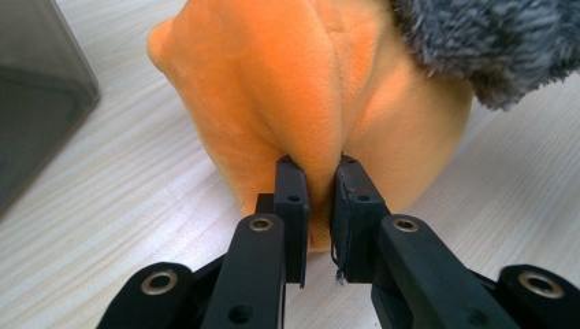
Distance of the soft orange plush cloth near [301, 88] from the lens? No need to be exact. 8 centimeters
Tell me how far it is between the spot at [525, 108] and the soft orange plush cloth near [301, 88]. No need to be exact. 20 centimeters
Which of the spot at [235, 14] or the spot at [71, 145] is the shorter distance from the camera? The spot at [235, 14]
At what distance from the camera does the spot at [78, 139] appear? No need to be exact. 19 centimeters
how far away is the spot at [160, 100] from the camera in this shot
No need to be exact. 21 centimeters
Measure the spot at [531, 184] to the spot at [93, 19], straight line. No need to be exact. 36 centimeters
What's the depth of the spot at [525, 108] in this frame? No need to be exact. 20 centimeters
